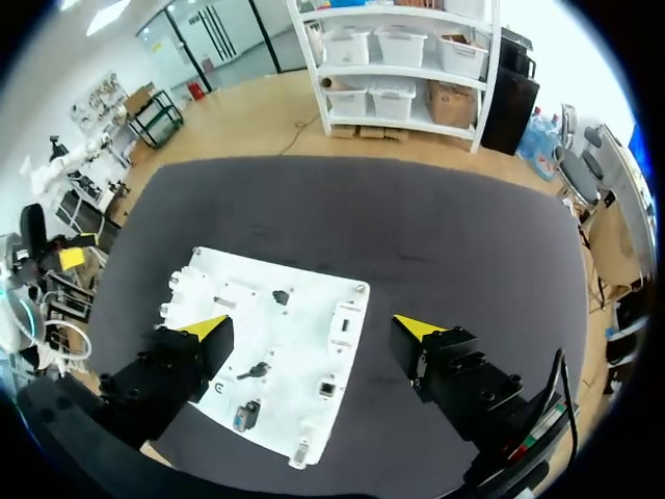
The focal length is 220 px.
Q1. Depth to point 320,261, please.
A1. 30.0cm

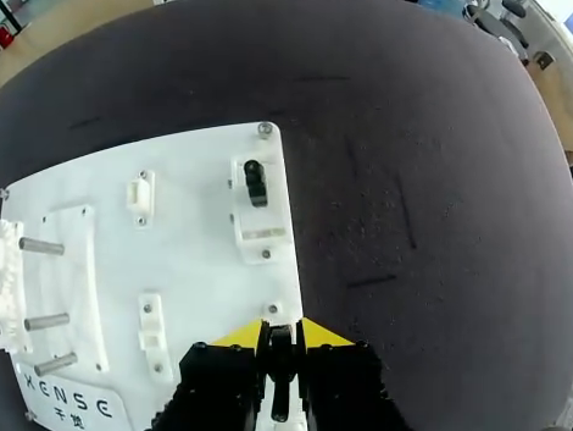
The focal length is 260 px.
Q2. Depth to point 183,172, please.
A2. 15.8cm

